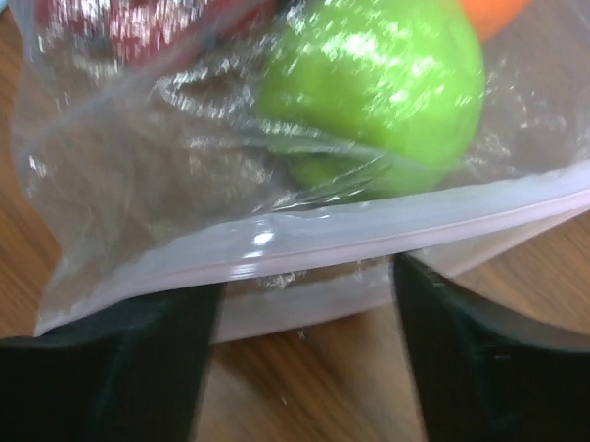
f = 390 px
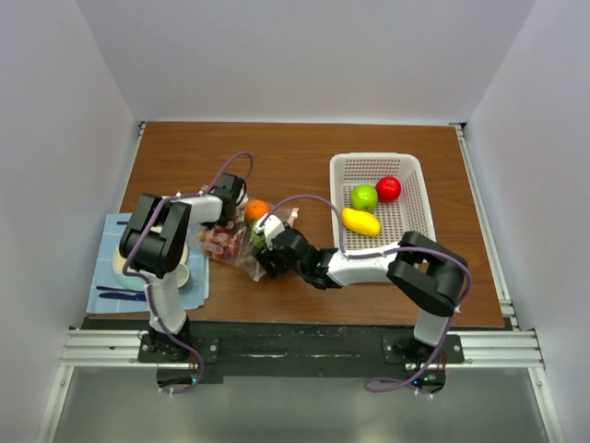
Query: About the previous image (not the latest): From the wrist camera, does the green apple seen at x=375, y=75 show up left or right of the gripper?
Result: right
